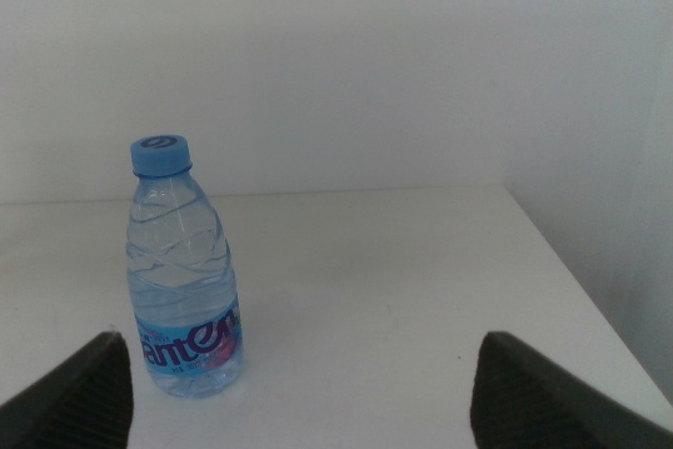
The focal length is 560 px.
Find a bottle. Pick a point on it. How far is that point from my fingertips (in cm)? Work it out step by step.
Where the fingertips would meet: pixel (299, 379), depth ≈ 11.9 cm
Bottle: pixel (182, 282), depth ≈ 32.6 cm
Ahead = object depth - fingertip depth = 32.6 - 11.9 = 20.7 cm
Right of the fingertips ≈ -5.5 cm
Down from the fingertips ≈ 0.0 cm
Distance = √(ahead² + right² + down²) = √(20.7² + (-5.5)² + 0.0²) = 21.4 cm
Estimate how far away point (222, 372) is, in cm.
36.1
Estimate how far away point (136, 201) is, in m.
0.321
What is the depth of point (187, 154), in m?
0.314
